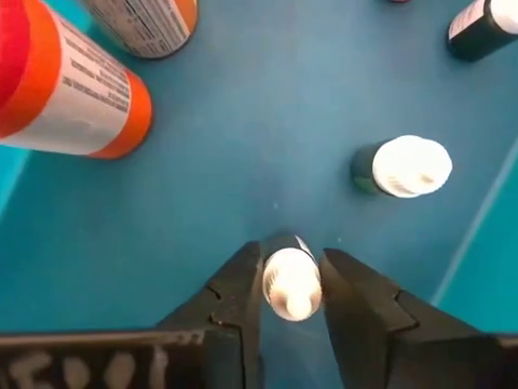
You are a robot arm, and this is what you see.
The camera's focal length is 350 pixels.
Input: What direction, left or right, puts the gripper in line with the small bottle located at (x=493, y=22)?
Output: From what I can see, right.
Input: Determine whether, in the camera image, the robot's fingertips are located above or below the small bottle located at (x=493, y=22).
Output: In the camera image, the robot's fingertips are below the small bottle located at (x=493, y=22).
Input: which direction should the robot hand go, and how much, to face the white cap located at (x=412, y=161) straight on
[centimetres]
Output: 3.0 cm to the right and 3.3 cm up to line up with the white cap located at (x=412, y=161).
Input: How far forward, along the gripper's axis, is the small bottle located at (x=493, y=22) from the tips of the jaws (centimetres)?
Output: Estimated 2.2 cm.
